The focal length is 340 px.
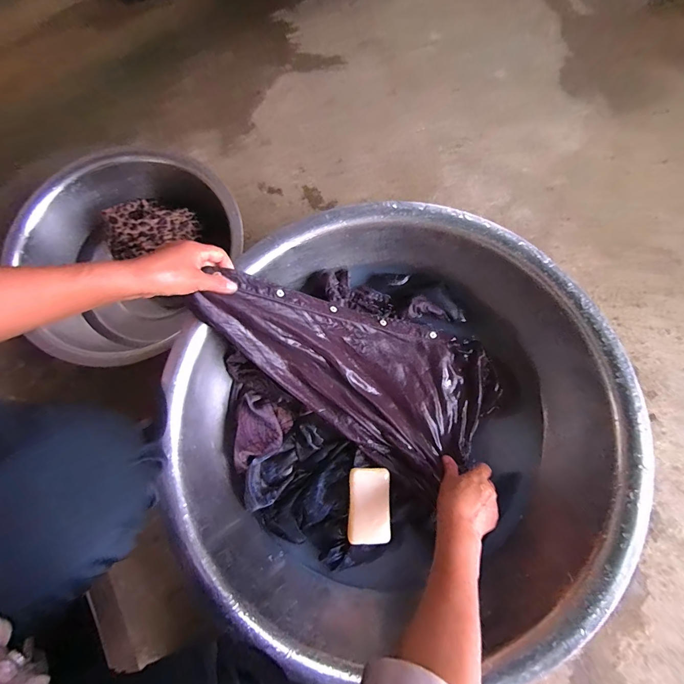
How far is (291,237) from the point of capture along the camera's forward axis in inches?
21.20

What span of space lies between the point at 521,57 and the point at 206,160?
0.81 meters

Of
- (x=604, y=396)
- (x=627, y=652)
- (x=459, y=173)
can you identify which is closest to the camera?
(x=604, y=396)

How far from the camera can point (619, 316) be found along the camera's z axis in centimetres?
67.9

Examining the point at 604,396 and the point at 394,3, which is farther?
the point at 394,3

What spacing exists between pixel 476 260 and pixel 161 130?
82.3 cm

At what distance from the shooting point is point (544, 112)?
81.0 centimetres

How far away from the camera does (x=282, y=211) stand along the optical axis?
2.494ft

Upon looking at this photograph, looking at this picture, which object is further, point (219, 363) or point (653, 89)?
point (653, 89)

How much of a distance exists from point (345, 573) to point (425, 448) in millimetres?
235

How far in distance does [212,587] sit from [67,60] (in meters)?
1.42

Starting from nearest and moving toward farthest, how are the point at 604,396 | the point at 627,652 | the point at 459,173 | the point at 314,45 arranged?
the point at 604,396 → the point at 627,652 → the point at 459,173 → the point at 314,45

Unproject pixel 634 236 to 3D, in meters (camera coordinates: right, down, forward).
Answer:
(0.627, -0.226, 0.724)

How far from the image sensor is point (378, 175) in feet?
2.51

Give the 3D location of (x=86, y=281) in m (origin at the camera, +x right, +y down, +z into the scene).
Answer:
(-0.266, -0.063, 0.351)

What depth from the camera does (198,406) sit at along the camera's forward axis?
51.9 centimetres

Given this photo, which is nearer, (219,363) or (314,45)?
(219,363)

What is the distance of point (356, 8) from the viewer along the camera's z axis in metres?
0.89

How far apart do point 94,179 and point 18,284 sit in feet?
1.48

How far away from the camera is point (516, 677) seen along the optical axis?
390 mm

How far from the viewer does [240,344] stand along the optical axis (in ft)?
1.63

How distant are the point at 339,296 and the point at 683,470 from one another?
69.6cm

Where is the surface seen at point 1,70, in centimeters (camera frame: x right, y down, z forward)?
(-98.3, -78.4, 97.3)
